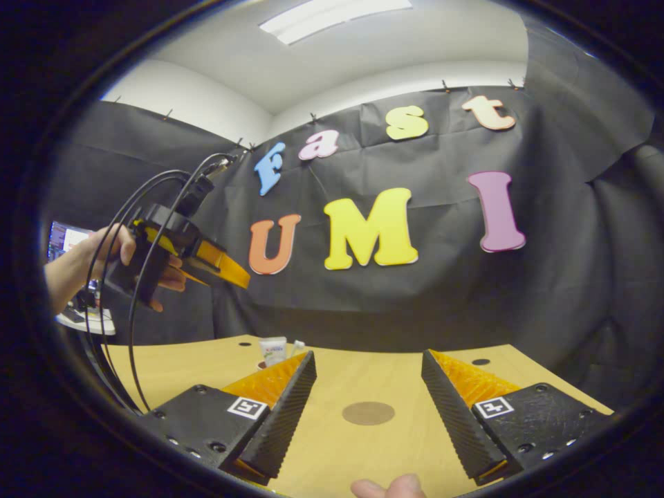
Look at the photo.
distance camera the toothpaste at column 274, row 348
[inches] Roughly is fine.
15 inches

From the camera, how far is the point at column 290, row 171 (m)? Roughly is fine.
1.22 meters

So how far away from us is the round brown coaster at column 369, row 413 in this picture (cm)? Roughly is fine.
29 centimeters

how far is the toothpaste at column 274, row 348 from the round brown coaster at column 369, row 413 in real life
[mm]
228 millimeters

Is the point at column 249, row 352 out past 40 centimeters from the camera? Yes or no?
Yes

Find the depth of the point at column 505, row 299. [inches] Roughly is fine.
19 inches

